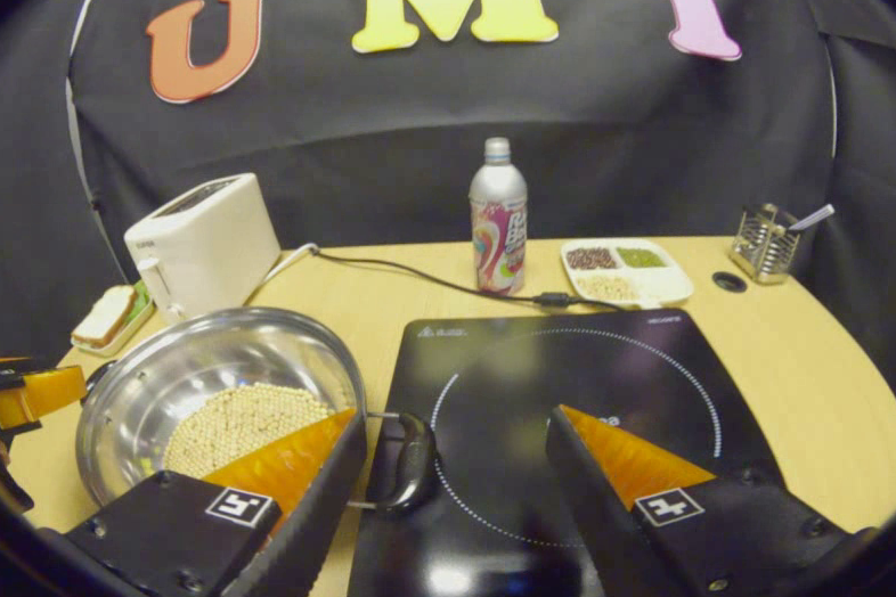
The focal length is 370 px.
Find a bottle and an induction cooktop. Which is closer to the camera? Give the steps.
Bottle: pixel (498, 220), depth: about 39.6 cm
Induction cooktop: pixel (512, 450), depth: about 20.6 cm
Compare the depths: 20.6 < 39.6
Answer: induction cooktop
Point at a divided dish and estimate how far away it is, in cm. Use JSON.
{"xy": [627, 270], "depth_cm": 44.9}
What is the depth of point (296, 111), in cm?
56.6
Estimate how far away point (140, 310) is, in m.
0.425
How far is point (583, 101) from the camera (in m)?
0.546
